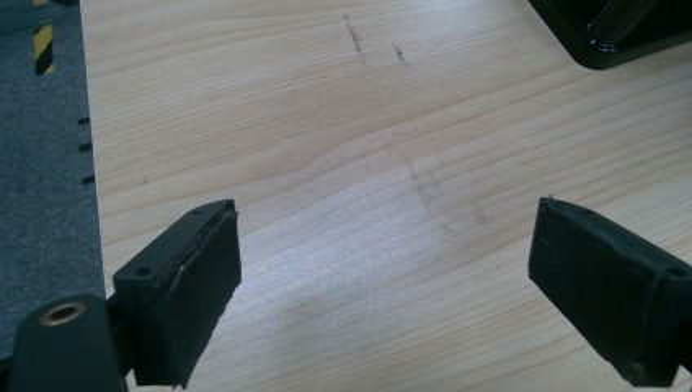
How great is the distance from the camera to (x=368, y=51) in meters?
0.199

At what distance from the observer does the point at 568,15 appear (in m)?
0.192

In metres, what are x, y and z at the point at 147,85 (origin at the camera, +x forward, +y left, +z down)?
(0.193, 0.109, -0.061)

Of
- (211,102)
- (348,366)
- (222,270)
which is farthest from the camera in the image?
(211,102)

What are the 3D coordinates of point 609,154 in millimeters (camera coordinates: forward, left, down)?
(171, -128, -20)

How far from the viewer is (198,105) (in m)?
0.187

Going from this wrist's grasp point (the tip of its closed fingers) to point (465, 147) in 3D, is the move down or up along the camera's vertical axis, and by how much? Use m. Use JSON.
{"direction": "up", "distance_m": 0.031}

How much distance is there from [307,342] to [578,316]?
3.83 inches

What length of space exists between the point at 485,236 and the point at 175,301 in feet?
0.431

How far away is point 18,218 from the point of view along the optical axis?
0.788 meters

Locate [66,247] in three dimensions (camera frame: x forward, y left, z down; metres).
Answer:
(0.761, 0.607, 0.111)

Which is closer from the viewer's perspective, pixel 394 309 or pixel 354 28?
pixel 394 309

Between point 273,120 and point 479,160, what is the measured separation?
10.5cm

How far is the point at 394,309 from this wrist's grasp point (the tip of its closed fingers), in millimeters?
52

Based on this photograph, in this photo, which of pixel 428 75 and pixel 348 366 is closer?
pixel 348 366

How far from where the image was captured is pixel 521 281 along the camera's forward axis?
14.9 centimetres

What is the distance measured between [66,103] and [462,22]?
105.2 cm

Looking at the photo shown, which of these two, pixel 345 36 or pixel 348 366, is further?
pixel 345 36

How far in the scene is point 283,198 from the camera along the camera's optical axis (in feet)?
0.546

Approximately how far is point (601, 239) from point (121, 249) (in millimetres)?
177

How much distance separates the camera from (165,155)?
0.176m

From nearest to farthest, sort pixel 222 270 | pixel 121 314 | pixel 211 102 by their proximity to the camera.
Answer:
pixel 121 314 → pixel 222 270 → pixel 211 102

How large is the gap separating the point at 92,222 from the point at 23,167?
0.801 feet

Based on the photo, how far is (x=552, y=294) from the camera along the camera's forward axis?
0.297 feet

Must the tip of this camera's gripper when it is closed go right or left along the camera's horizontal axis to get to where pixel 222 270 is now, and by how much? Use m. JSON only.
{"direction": "left", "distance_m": 0.039}

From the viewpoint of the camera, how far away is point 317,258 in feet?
0.509

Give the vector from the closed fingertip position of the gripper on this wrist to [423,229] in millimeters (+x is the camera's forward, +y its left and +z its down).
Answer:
(46, -25, 7)
